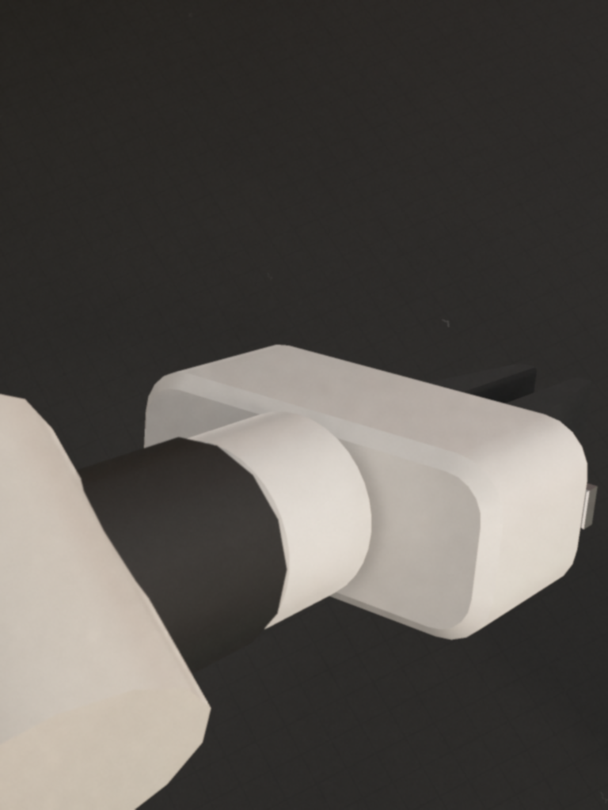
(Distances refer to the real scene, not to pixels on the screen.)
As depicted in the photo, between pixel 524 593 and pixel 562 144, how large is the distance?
38.5 centimetres

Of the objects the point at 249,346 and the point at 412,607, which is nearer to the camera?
the point at 412,607

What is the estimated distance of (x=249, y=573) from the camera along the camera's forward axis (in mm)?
321

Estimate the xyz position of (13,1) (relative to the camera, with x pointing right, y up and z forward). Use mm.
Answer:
(-154, 214, 768)

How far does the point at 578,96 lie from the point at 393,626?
30.1 centimetres

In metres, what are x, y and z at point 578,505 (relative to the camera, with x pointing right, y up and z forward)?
(0.072, -0.026, 0.382)

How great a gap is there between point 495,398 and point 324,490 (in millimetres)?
141

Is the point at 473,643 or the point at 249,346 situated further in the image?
the point at 249,346

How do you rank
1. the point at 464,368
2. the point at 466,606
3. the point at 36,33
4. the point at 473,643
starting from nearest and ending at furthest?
the point at 466,606 → the point at 473,643 → the point at 464,368 → the point at 36,33

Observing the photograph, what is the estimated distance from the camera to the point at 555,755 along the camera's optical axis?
54.3 centimetres

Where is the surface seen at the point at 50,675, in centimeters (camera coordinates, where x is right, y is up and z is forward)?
(-4.4, -4.7, 25.3)

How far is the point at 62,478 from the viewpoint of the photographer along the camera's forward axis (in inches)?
11.51

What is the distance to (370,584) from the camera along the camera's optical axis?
370 millimetres

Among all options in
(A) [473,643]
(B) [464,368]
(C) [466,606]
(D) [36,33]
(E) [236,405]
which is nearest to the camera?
(C) [466,606]

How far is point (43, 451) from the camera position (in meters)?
0.295

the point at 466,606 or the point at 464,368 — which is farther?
the point at 464,368

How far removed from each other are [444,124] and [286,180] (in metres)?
0.085

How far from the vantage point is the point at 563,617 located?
0.572 metres

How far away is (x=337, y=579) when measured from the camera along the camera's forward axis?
0.359 metres

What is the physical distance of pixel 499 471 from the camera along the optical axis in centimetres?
35.1

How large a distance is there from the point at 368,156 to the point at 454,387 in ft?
0.891

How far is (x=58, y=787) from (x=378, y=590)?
11.8 cm

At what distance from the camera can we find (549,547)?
37.3 cm
